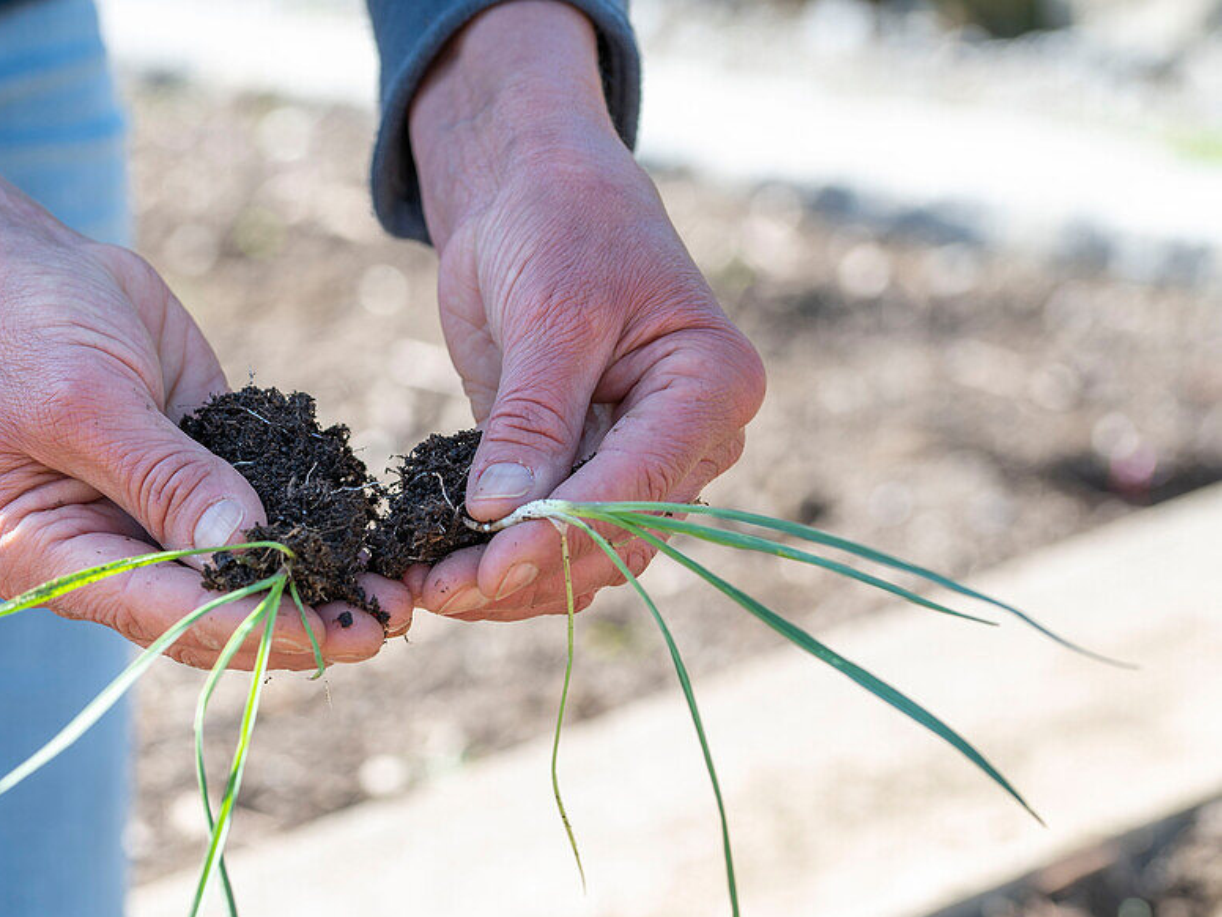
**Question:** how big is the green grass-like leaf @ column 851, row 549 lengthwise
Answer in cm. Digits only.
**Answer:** 13

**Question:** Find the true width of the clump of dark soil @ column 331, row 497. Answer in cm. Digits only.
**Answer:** 4

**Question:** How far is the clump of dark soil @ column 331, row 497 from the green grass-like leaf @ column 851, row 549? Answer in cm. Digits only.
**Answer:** 13

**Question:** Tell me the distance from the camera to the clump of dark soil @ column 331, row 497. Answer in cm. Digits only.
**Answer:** 57

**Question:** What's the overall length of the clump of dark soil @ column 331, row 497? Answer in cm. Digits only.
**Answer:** 8

